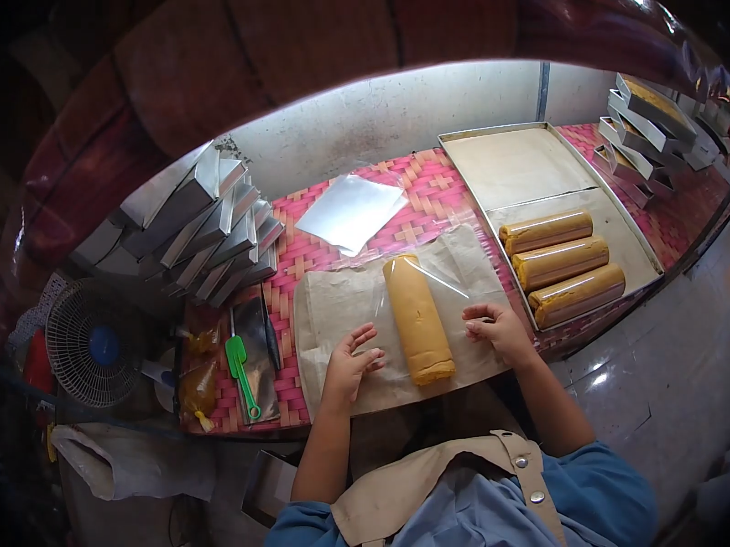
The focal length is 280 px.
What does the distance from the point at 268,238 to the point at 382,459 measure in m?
0.551

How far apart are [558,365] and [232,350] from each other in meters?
1.181

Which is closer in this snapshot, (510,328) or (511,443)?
(511,443)

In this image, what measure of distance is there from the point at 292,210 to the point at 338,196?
0.134 meters

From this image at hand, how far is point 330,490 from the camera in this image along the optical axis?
0.312 meters

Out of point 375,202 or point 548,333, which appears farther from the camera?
point 375,202

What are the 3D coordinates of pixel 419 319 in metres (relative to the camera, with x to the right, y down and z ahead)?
(0.087, 0.074, 0.439)

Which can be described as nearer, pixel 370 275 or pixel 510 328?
pixel 510 328

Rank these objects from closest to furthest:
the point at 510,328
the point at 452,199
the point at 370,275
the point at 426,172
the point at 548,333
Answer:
the point at 510,328, the point at 548,333, the point at 370,275, the point at 452,199, the point at 426,172

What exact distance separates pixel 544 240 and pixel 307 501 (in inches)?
23.73

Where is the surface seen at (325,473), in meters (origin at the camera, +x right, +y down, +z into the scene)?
(-0.057, 0.286, 0.322)

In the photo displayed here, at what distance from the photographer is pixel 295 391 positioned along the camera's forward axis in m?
0.484

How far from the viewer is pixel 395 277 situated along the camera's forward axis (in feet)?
1.623

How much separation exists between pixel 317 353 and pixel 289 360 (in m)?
0.067

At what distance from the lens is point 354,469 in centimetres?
45.1

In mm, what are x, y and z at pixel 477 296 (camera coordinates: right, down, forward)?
(206, 44, 485)

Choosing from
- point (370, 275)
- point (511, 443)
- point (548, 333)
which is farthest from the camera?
point (370, 275)

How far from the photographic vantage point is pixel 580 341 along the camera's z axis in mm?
787

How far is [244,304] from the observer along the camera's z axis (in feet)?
2.166

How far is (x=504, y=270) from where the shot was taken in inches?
20.72

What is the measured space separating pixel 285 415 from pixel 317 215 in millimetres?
481

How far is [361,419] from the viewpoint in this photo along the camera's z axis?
50.1cm

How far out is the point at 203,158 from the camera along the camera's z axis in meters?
0.453
